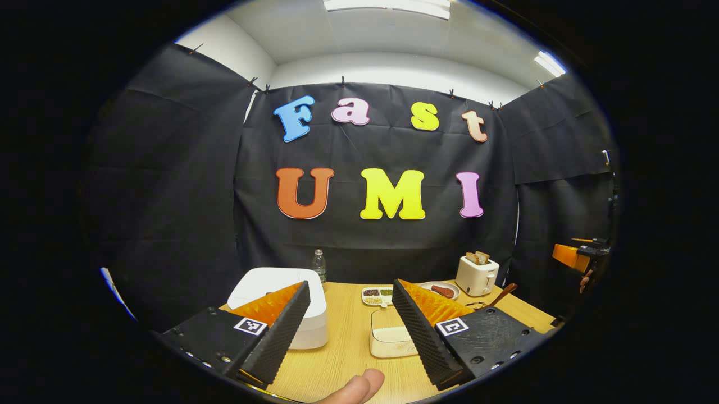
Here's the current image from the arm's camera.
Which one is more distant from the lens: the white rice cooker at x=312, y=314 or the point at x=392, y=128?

point at x=392, y=128

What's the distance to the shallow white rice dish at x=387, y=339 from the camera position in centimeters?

33.6

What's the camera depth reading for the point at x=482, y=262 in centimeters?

53.6

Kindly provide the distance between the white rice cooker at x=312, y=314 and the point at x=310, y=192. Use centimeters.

68.8

